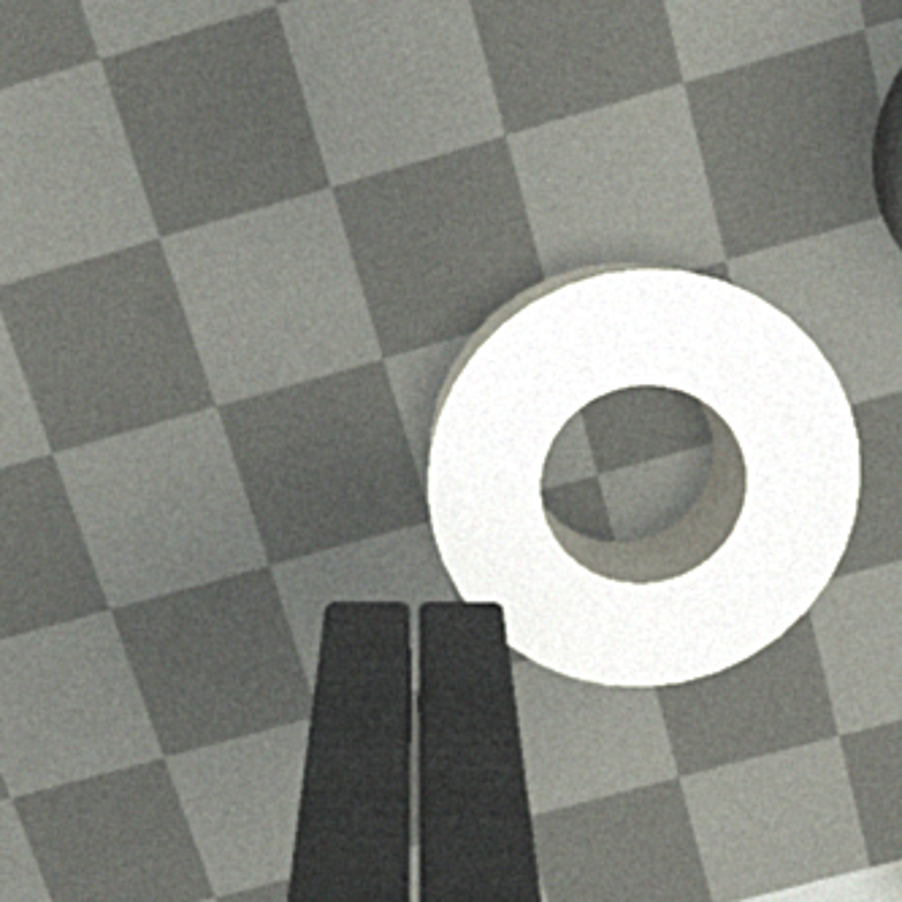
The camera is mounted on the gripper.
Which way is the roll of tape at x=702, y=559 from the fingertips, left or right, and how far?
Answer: 5 cm to the right to line up with the roll of tape.
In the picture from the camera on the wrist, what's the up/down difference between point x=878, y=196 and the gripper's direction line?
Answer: Offset is 4 cm up.
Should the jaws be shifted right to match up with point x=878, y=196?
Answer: Yes.
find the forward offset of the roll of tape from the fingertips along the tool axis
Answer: The roll of tape: 4 cm.
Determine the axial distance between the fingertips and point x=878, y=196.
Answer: 7 cm forward.
